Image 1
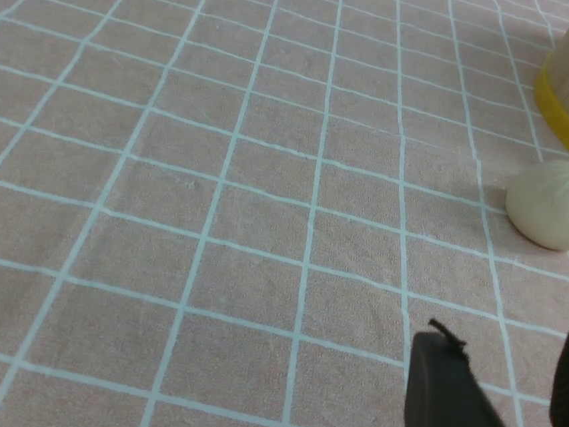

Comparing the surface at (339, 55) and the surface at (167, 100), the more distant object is the surface at (339, 55).
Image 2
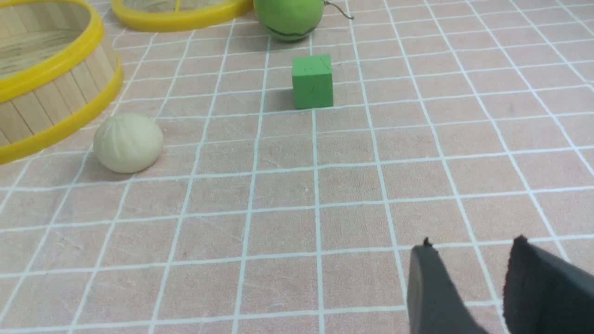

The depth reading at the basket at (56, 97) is 365 mm.
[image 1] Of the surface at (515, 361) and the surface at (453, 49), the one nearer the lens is the surface at (515, 361).
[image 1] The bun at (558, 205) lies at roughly 314 mm from the camera.
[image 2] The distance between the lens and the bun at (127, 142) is 321 mm.
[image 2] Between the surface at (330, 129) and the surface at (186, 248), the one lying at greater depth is the surface at (330, 129).
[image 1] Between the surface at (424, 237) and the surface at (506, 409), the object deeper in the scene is the surface at (424, 237).
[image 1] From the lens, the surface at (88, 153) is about 287 mm away.
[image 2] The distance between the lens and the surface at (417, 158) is 321 mm.
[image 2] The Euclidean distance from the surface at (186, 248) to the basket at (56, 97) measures 198 mm.
